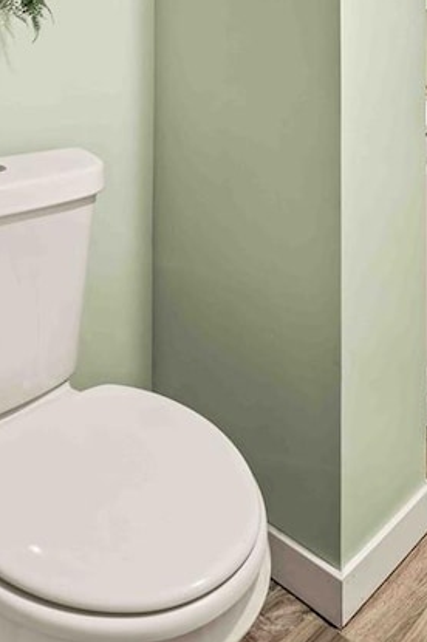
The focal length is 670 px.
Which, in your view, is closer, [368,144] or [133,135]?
[368,144]

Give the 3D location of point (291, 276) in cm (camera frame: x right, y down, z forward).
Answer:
(16, -9, 133)

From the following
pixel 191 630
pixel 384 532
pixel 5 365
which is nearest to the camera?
pixel 191 630

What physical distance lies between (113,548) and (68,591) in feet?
0.23

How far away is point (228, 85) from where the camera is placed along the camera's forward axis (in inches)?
53.7

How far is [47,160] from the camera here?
1284 millimetres

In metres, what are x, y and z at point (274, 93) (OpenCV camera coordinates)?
(0.12, -0.45, 1.27)

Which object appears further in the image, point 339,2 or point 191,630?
point 339,2

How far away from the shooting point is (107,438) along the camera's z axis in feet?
3.70

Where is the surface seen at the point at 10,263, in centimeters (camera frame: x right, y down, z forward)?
(-34, -11, 119)

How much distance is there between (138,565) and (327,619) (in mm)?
692

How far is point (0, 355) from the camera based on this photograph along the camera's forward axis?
4.07 ft

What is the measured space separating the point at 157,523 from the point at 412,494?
0.80 m

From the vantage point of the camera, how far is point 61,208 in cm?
122

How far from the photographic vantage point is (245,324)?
1.47 meters

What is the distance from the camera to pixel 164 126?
5.13ft

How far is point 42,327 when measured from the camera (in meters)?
1.28

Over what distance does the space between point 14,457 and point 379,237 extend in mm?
732

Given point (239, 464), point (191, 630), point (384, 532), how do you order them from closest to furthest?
point (191, 630), point (239, 464), point (384, 532)

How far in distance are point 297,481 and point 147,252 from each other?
0.63m

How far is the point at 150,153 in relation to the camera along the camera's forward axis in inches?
63.5

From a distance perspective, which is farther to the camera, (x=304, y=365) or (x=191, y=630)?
(x=304, y=365)

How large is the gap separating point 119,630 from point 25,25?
3.63ft
